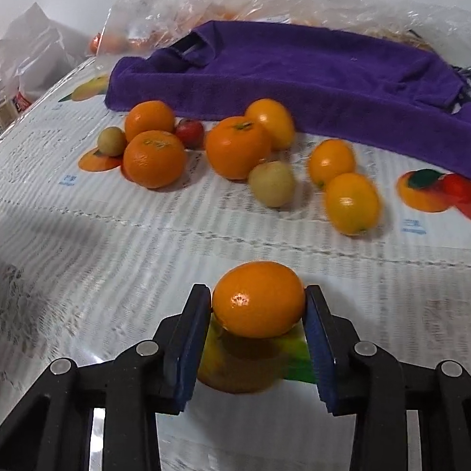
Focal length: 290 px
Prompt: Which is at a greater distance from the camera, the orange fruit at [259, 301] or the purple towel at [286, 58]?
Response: The purple towel

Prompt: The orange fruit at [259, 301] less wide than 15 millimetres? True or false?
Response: False

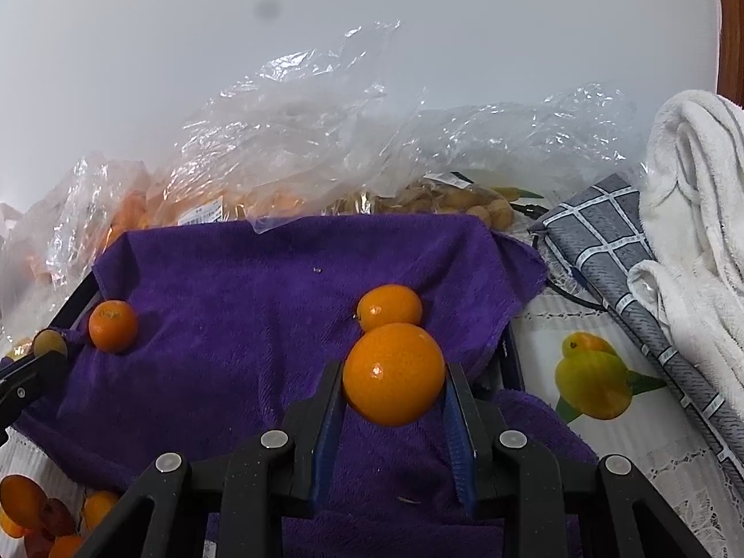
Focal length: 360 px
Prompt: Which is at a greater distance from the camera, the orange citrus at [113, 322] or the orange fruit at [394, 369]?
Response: The orange citrus

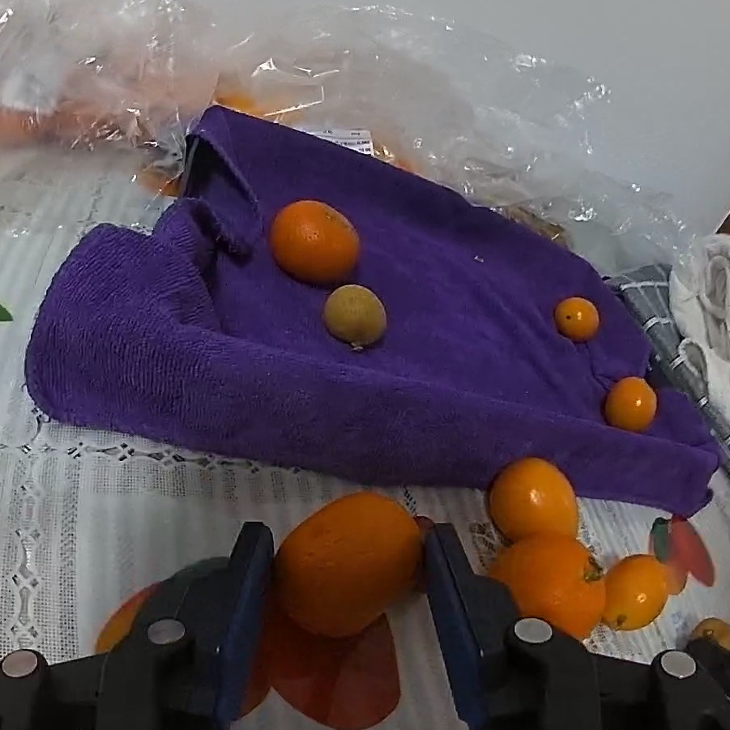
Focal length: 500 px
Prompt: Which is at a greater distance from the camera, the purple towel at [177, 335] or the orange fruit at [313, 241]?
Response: The orange fruit

